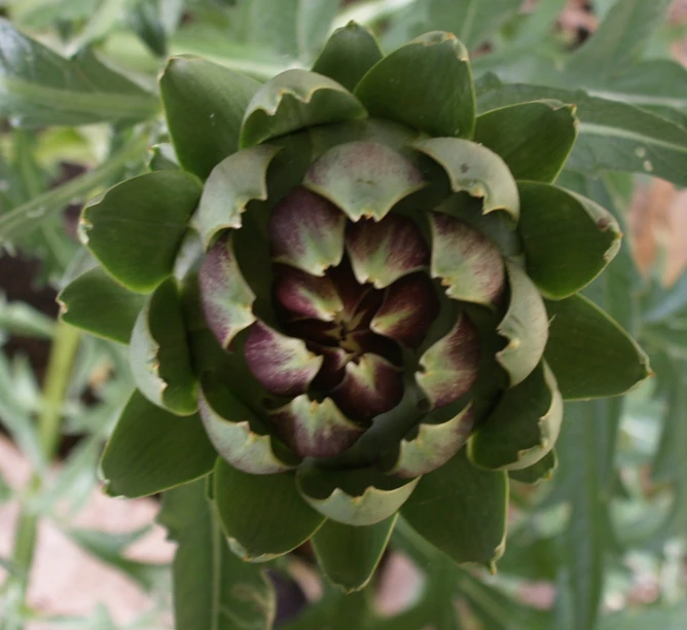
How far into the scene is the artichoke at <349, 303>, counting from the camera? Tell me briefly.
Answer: 22.1 centimetres or so.
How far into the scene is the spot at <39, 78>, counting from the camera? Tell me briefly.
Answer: 26.2 centimetres or so.
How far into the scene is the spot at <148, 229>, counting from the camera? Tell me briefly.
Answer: 21.1 centimetres or so.
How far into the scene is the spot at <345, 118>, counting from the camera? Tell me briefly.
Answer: 21.1 centimetres or so.
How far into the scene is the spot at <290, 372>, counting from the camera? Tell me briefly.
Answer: 20.9 centimetres or so.
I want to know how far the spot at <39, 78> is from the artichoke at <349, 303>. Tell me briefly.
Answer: About 9.5 centimetres apart.
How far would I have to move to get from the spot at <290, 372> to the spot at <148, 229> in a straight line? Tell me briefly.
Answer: Roughly 3.6 centimetres in a straight line.
